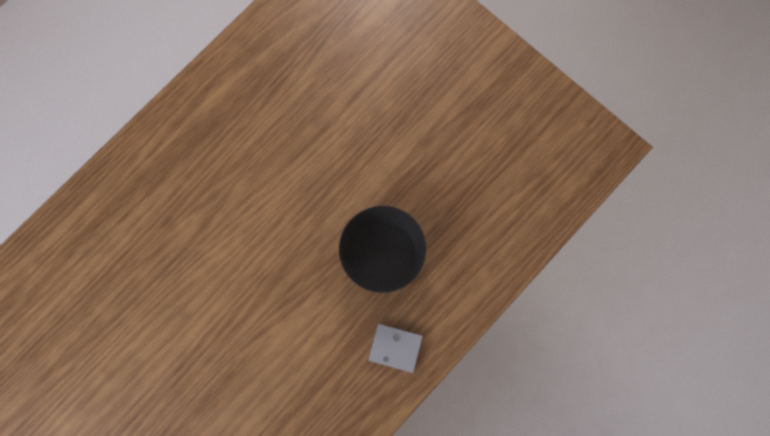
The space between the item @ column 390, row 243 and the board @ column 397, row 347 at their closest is 6 centimetres.
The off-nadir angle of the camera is 11 degrees.
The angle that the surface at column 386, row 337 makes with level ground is 0 degrees.
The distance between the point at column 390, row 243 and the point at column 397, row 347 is 18 centimetres.
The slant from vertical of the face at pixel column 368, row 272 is 90 degrees.
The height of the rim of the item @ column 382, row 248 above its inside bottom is 6 centimetres.
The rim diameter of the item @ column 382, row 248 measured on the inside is 15 centimetres.
